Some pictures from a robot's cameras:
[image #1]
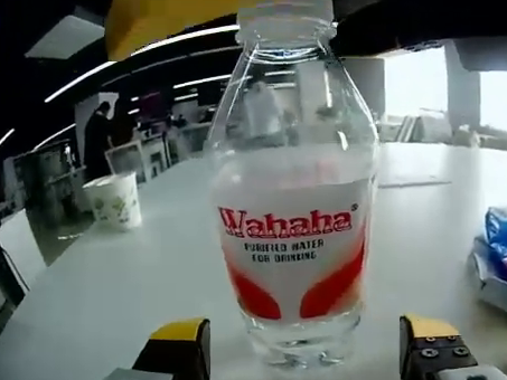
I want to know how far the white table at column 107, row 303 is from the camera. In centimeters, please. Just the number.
18.1
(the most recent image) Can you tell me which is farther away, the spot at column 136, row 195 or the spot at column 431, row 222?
spot at column 136, row 195
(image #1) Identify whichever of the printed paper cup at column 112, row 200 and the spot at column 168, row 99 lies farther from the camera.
spot at column 168, row 99
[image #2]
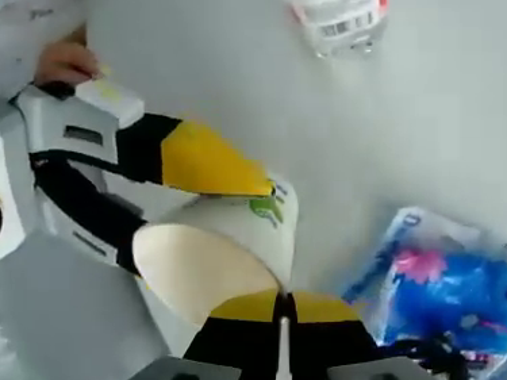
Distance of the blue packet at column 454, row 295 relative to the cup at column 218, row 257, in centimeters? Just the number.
15.5
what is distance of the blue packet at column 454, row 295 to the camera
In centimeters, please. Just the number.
14.6
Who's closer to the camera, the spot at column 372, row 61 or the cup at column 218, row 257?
cup at column 218, row 257
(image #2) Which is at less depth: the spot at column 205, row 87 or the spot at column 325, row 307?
spot at column 325, row 307
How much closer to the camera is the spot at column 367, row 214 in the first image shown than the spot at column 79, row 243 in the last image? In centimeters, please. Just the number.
8.8
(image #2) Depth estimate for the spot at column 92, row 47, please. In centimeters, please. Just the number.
30.8
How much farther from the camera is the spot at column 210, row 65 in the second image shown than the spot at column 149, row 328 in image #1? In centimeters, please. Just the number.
8.5
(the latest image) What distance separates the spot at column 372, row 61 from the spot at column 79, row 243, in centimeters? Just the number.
23.4
